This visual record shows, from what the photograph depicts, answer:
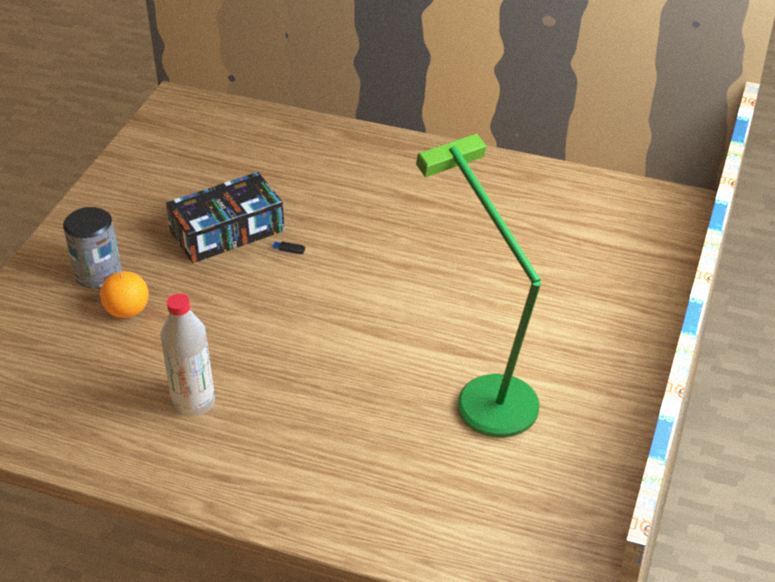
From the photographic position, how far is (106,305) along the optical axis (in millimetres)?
1951

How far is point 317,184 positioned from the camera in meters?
2.22

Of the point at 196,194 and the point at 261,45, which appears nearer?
the point at 196,194

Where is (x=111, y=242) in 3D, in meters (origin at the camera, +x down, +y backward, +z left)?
(-0.074, -1.993, 0.424)

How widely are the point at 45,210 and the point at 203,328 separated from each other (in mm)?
1579

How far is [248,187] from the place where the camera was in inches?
83.30

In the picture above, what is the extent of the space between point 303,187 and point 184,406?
54.2cm

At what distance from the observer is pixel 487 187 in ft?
7.27

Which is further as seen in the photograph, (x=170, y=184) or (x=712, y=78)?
(x=170, y=184)

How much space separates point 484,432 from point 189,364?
41.5cm

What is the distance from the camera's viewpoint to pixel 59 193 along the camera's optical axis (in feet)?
10.68

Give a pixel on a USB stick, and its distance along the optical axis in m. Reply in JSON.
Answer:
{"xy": [289, 247], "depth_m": 2.086}

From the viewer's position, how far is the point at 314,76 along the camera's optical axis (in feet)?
7.66

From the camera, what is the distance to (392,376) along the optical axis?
6.197ft

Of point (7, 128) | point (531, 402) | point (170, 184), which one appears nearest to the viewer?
point (531, 402)

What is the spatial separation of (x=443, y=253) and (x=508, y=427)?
0.40 m

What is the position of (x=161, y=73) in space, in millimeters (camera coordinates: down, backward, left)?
(-410, -2451, 425)

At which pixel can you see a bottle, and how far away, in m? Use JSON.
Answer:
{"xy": [186, 359], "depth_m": 1.756}

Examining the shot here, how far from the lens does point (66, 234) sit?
196.9 centimetres
